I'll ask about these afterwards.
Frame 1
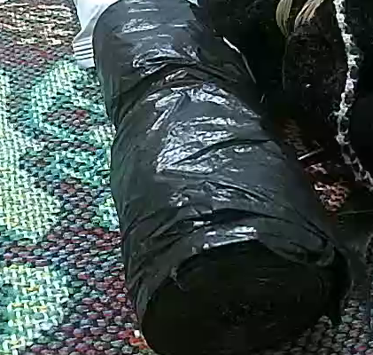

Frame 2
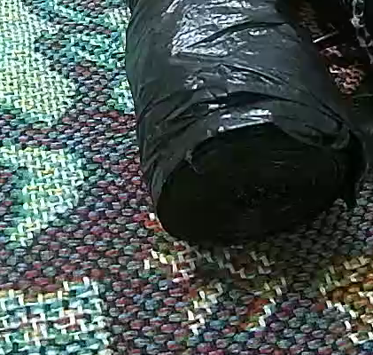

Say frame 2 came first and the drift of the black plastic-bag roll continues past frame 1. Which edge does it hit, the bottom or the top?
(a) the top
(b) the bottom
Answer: b
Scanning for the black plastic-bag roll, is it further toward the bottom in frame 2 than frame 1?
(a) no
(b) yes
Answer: a
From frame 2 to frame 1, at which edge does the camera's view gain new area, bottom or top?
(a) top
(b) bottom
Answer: a
